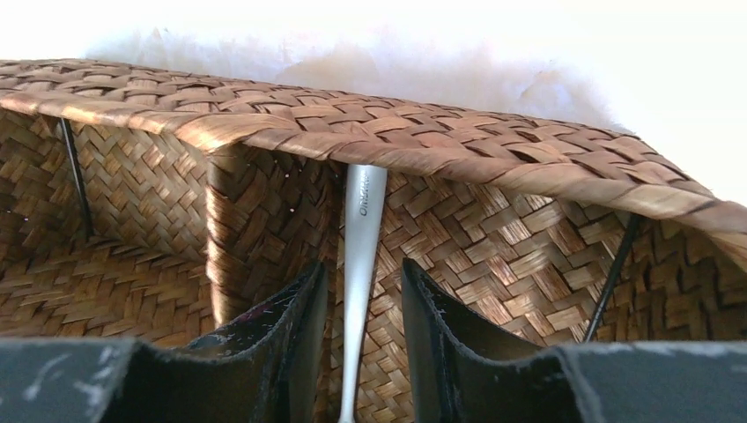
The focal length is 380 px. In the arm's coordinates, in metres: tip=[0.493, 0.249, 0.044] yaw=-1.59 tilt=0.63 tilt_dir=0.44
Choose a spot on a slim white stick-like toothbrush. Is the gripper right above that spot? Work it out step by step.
Slim white stick-like toothbrush: pixel (364, 203)
Where the gripper would land: (373, 253)
Error right in the image ≈ -0.003 m
Error up in the image ≈ 0.022 m
Image right, in the arm's axes = (cos(yaw), sin(yaw)) = (cos(-1.59), sin(-1.59)) = (-0.019, -1.000)
Image up, in the arm's axes = (-sin(yaw), cos(yaw)) = (1.000, -0.019)
Move = error right · image right + error up · image up = -0.003 · (-0.019, -1.000) + 0.022 · (1.000, -0.019) = (0.022, 0.003) m
Target = tip + move = (0.493, 0.249) + (0.022, 0.003) = (0.515, 0.252) m
Distance to move = √(0.022² + 0.003²) = 0.022 m
Lined up (within 0.02 m)? 0.022 ≥ 0.02, so no
